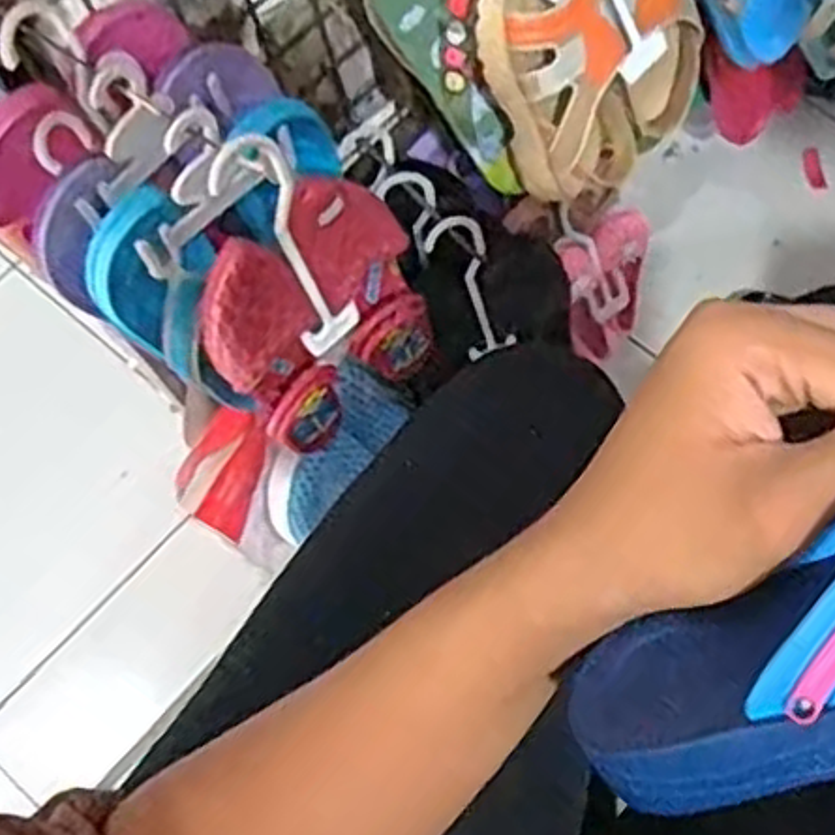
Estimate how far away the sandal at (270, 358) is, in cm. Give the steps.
Opposite edges: (230, 238), (307, 452)
Real span ~ 14.4 cm
Span in the image = sqrt((307 - 230)**2 + (452 - 238)**2) = 227 px
Focal length ~ 1050 px
Depth = focal length * real span / span in the image = 1050 * 14.4 / 227 = 66.6 cm
